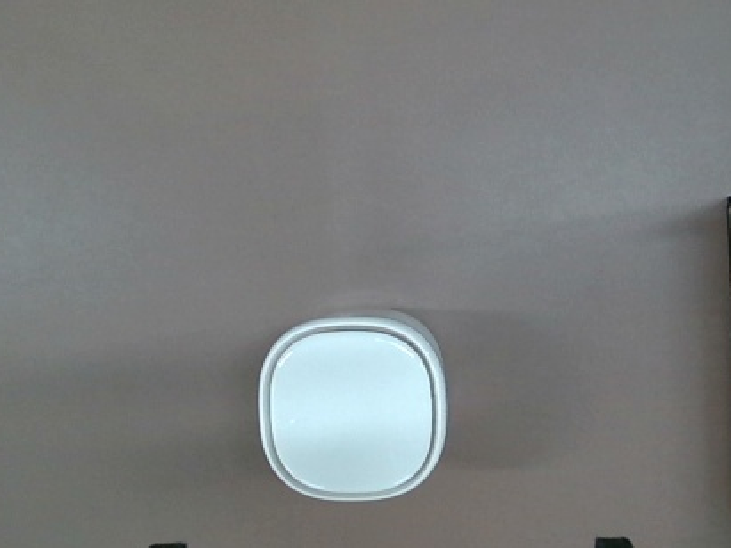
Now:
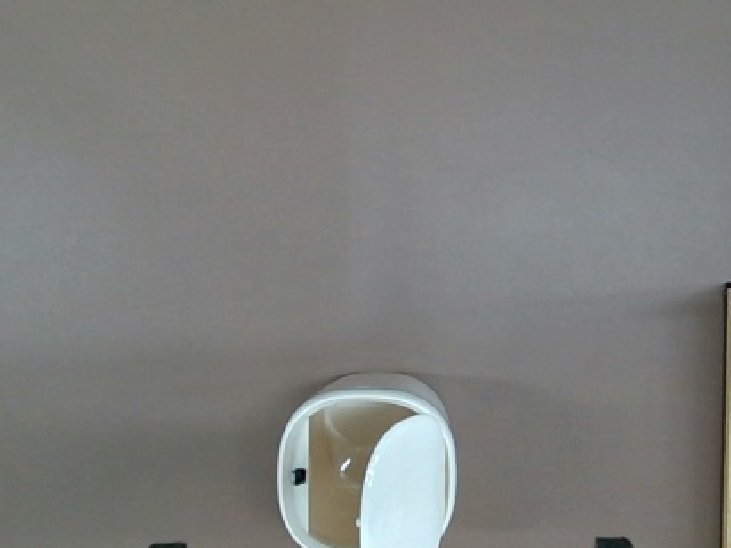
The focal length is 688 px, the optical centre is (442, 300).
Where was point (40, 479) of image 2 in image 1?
[29, 438]
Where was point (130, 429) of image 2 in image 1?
[117, 382]
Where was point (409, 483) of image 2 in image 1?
[395, 413]
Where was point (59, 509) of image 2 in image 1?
[51, 467]
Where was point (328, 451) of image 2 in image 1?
hidden
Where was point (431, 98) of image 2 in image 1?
[405, 18]
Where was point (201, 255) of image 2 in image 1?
[177, 198]
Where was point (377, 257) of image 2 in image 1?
[359, 189]
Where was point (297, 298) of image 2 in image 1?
[278, 237]
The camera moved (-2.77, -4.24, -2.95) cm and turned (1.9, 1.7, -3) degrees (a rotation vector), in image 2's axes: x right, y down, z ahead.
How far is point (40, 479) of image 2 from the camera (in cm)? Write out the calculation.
In image 1: (29, 438)
Lens distortion: small
Corrected for the turn = (29, 438) rotated by (-1.9, -1.7, 3) degrees = (-10, 442)
Parallax in x = -10 − 40 = -50 px
Pixels from centre = -10 − 442 = -452 px
Depth = (focal length × move right − pixels from centre × move ahead) ÷ parallax = (688 × (-2.77) − (-452) × (-2.95)) ÷ (-50) = (-1905.76 − 1333.4) ÷ (-50) = -3239.16 ÷ (-50) = 64.8 cm
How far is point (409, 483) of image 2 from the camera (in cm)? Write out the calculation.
In image 1: (395, 413)
Lens distortion: small
Corrected for the turn = (395, 413) rotated by (-1.9, -1.7, 3) degrees = (368, 434)
Parallax in y = 434 − 483 = -49 px
Pixels from centre = 434 − 300 = 134 px
Depth = (focal length × move down − pixels from centre × move ahead) ÷ parallax = (688 × (-4.24) − 134 × (-2.95)) ÷ (-49) = (-2917.12 − (-395.3)) ÷ (-49) = -2521.82 ÷ (-49) = 51.5 cm
